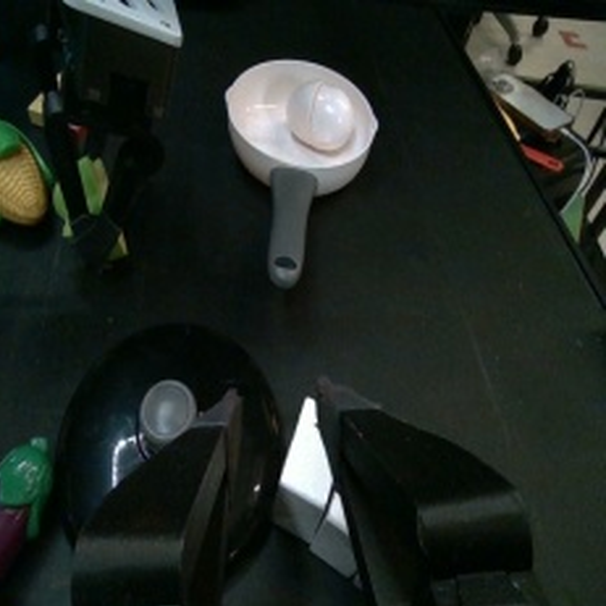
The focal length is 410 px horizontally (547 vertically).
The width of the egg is 50 millimetres.
